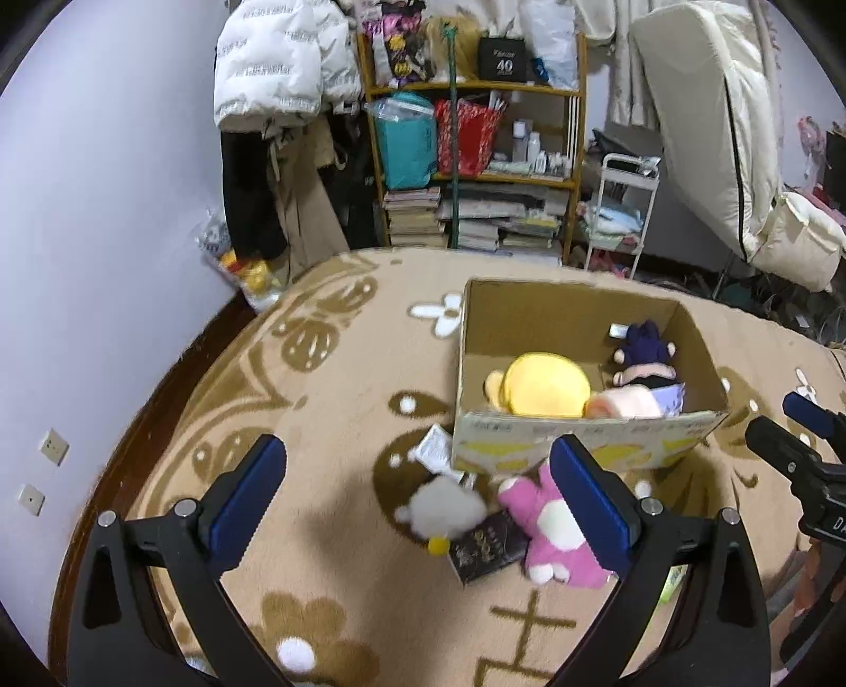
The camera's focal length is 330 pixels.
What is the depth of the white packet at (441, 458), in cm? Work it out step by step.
Actual size ~ 5.2 cm
Opposite edges: (421, 439), (462, 478)
Apparent size = sqrt((462 - 421)**2 + (478 - 439)**2) = 57 px
Distance from the camera = focal length * actual size / apparent size = 330 * 5.2 / 57 = 30.1 cm
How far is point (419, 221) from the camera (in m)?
1.08
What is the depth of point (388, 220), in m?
1.10
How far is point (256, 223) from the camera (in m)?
0.89
